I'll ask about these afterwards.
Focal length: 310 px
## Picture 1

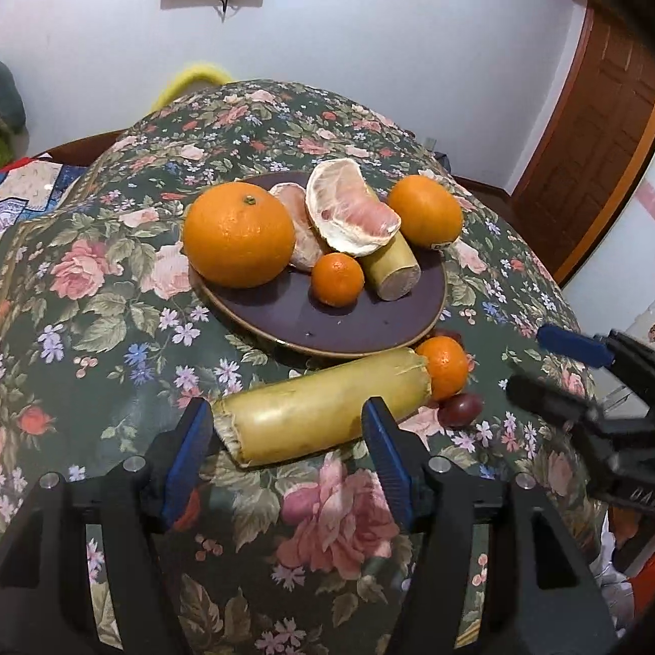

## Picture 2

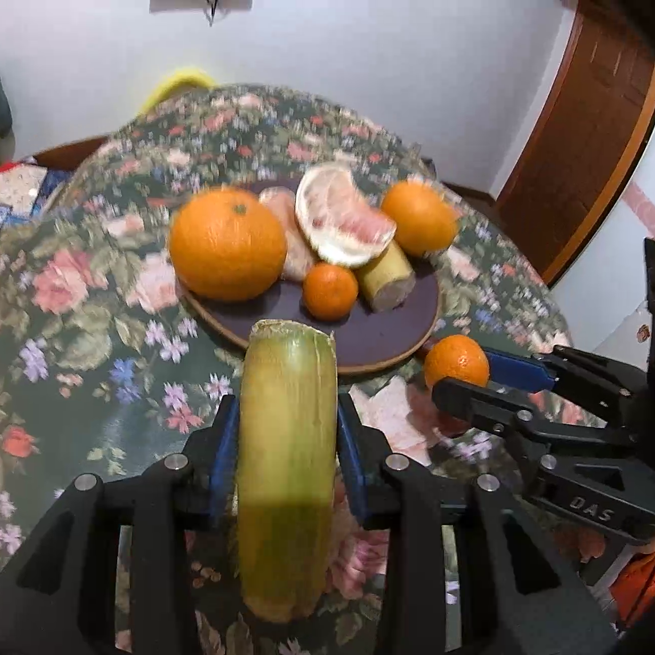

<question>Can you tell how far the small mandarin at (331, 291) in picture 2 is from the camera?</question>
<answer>17.7 cm, roughly.</answer>
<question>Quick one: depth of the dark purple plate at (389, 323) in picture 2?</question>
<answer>Roughly 20.0 cm.</answer>
